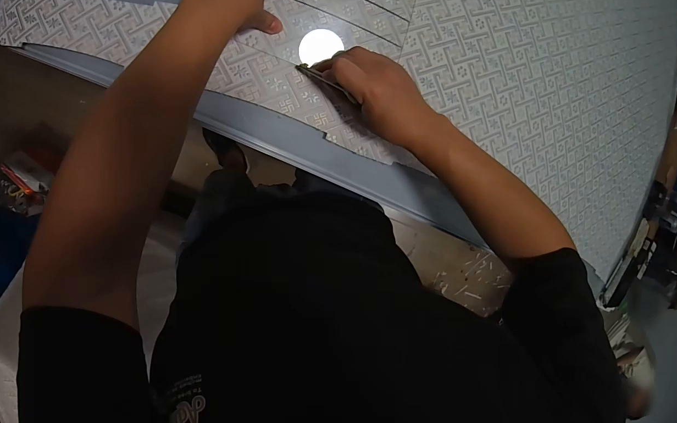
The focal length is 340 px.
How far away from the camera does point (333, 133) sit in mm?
440

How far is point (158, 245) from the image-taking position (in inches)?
44.07

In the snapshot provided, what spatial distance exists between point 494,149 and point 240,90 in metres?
0.400

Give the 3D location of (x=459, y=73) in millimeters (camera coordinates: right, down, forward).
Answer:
(187, -194, 446)

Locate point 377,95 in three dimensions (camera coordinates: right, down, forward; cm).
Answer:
(4.2, -11.5, 32.8)

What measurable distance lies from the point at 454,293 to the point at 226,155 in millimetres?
1431

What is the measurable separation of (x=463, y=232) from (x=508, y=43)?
1.038 feet

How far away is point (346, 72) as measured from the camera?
320 mm

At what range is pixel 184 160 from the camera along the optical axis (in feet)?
4.412

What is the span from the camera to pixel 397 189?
0.500 m

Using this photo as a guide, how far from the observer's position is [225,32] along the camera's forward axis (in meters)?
0.234

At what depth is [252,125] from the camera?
1.403 ft

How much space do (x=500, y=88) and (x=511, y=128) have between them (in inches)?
2.83

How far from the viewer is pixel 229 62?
0.371 m

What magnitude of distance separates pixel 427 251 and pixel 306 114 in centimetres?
145.3

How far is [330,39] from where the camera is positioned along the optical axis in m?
1.508

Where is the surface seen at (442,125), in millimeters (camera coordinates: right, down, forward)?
(121, -94, 365)

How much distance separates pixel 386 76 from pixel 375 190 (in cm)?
19.3
